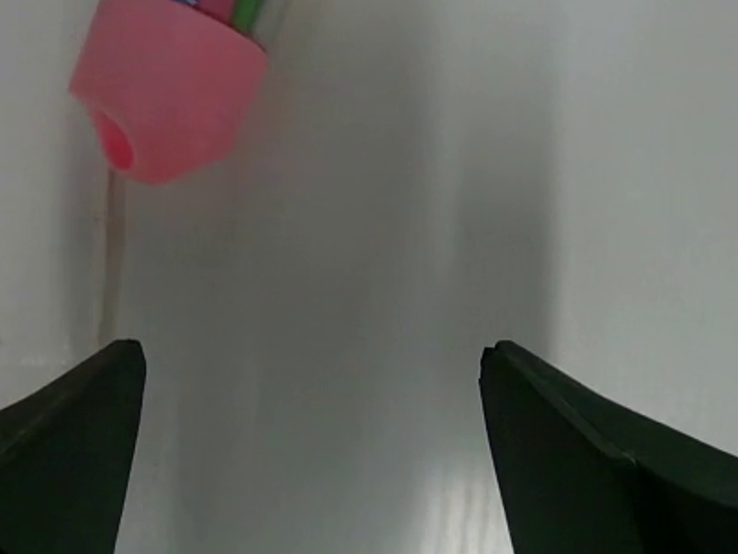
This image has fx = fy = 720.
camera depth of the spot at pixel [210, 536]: 0.195 meters
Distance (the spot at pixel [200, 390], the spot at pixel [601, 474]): 0.127 meters
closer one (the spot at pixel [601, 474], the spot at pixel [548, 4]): the spot at pixel [601, 474]
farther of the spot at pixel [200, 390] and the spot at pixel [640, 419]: the spot at pixel [200, 390]
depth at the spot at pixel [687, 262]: 0.189 meters
